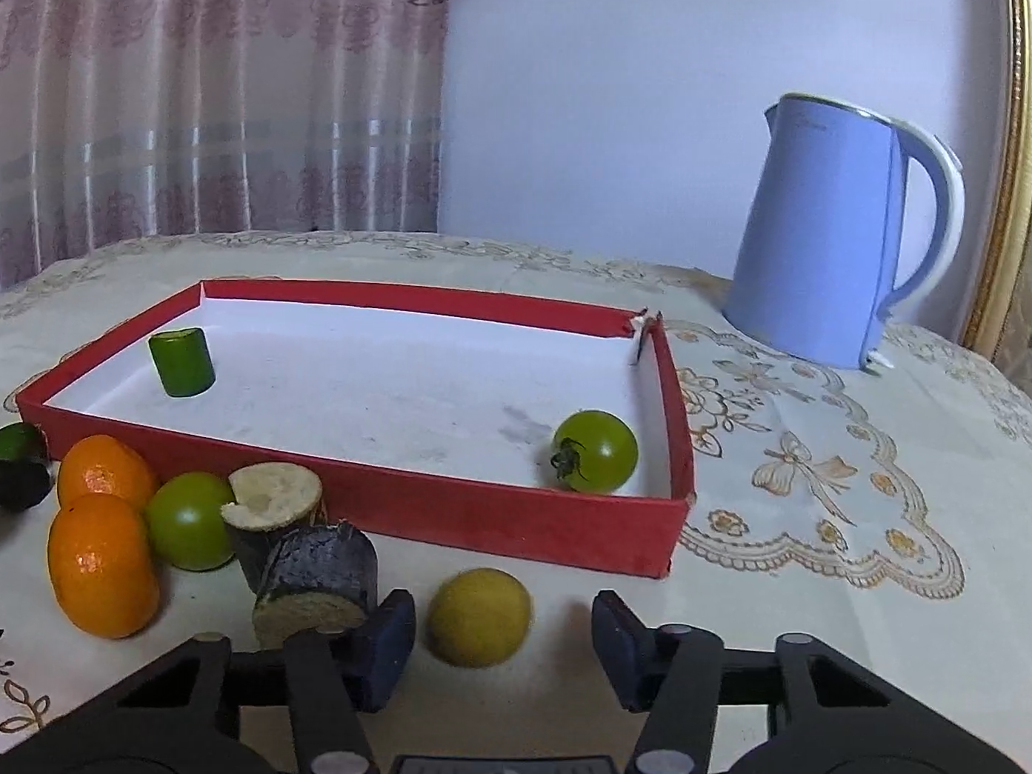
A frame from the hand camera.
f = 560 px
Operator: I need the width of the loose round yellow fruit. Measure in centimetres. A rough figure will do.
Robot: Approx. 3 centimeters
